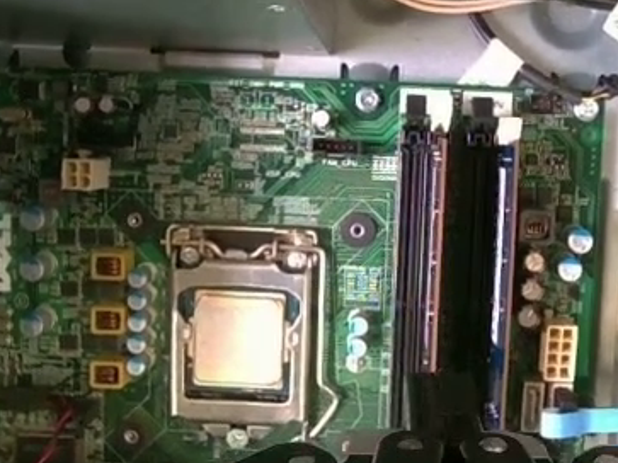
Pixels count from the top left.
Operator: How wide must the gripper open to fit around the square silver processor near 237,342?
Robot: 3cm.
Operator: Quick one: is the CPU socket under 7cm wide? Write 1 for yes and 0 for no.
Robot: 1
Operator: Figure out the length of the CPU socket.
Robot: 7cm.
